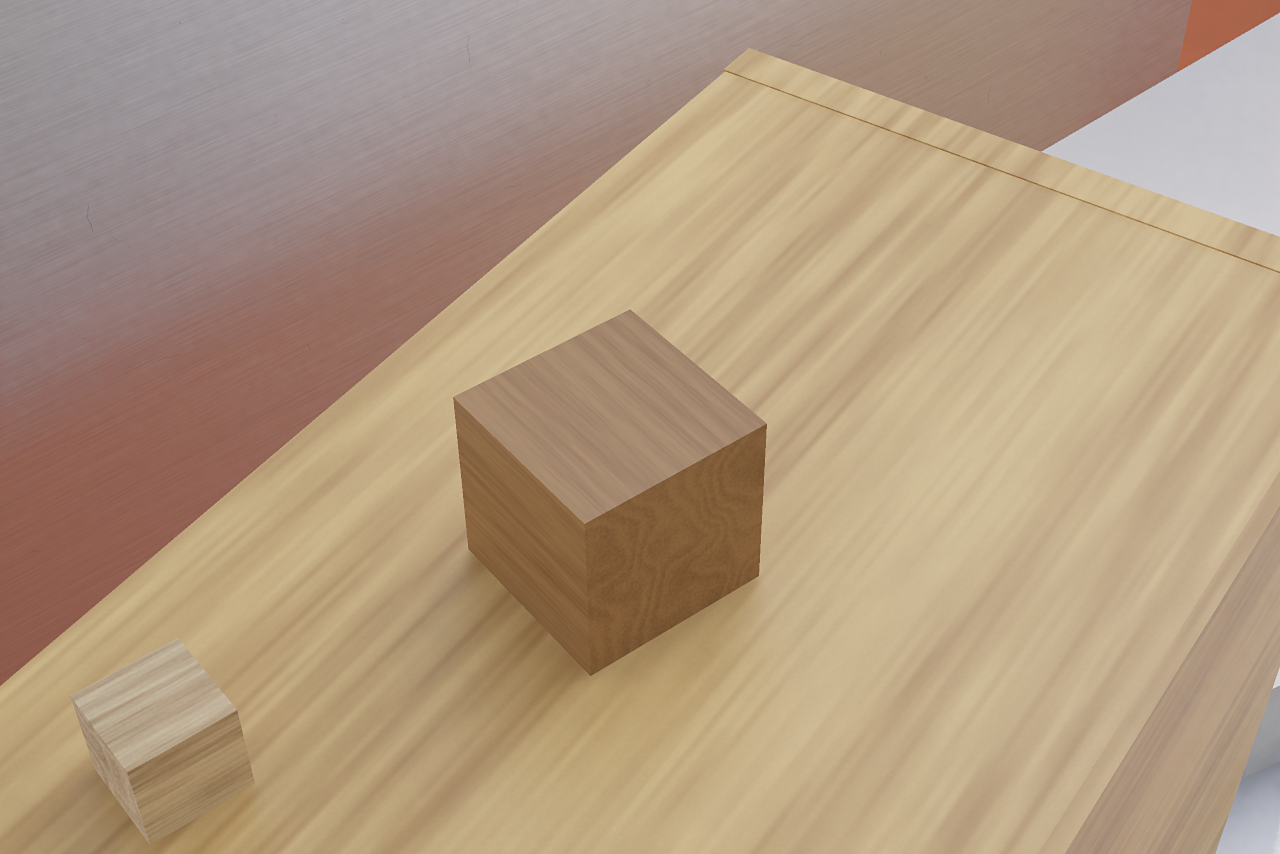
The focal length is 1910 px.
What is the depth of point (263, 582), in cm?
40.7
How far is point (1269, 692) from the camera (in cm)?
57.2
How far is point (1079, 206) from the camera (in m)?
0.50
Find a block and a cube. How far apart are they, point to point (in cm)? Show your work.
Block: pixel (164, 739), depth ≈ 34.8 cm
Cube: pixel (611, 487), depth ≈ 36.4 cm
Offset across the image ≈ 9.3 cm
Depth offset = 36.4 − 34.8 = 1.6 cm
Straight-line distance = √(offset across the image² + depth offset²) = √(9.3² + 1.6²) = 9.4 cm
